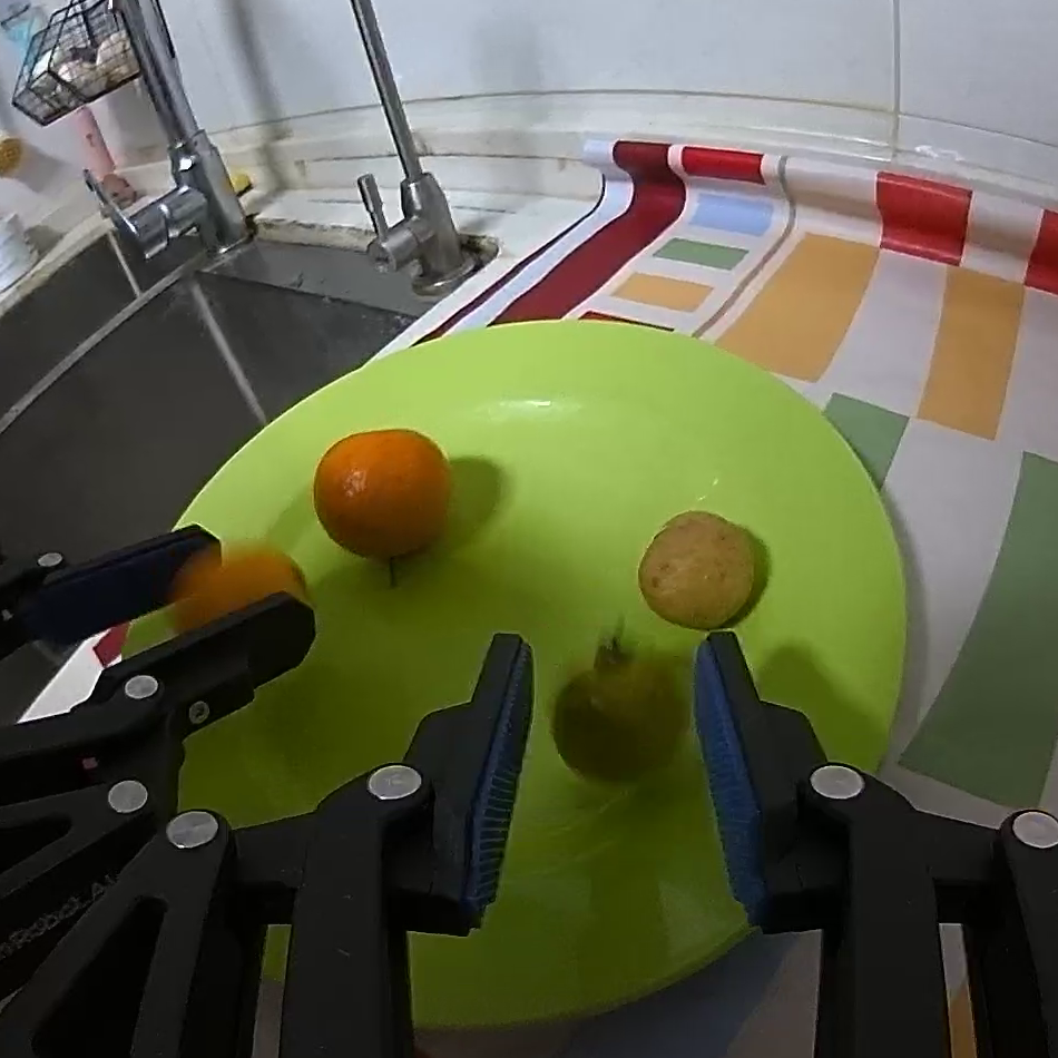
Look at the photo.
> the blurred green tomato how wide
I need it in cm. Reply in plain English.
My estimate is 2.6 cm.
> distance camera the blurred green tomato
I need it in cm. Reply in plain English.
13.0 cm or so.
